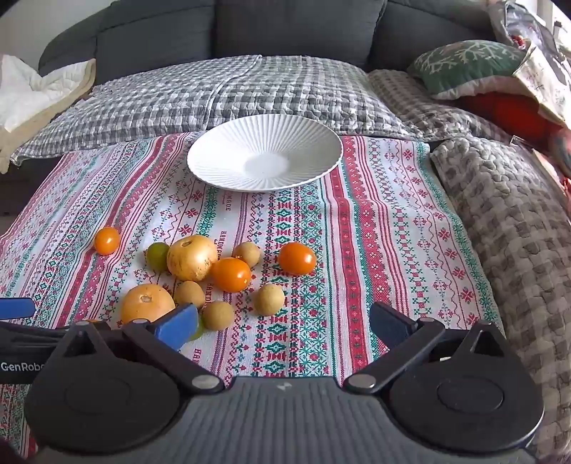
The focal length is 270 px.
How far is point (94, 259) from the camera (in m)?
0.26
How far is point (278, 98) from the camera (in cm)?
42.9
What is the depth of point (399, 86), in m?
0.56
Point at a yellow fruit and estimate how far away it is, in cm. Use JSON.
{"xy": [191, 256], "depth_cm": 22.6}
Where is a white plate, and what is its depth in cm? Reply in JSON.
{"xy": [260, 152], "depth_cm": 38.5}
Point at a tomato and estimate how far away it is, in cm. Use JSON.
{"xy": [296, 258], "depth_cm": 24.0}
